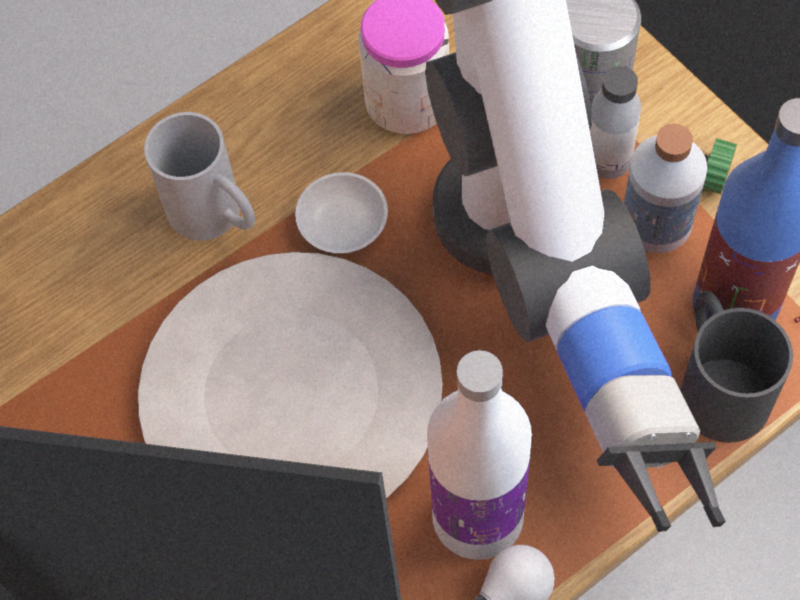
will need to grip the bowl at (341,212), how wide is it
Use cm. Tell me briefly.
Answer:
8 centimetres
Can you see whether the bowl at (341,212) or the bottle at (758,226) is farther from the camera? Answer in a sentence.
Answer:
The bowl is further.
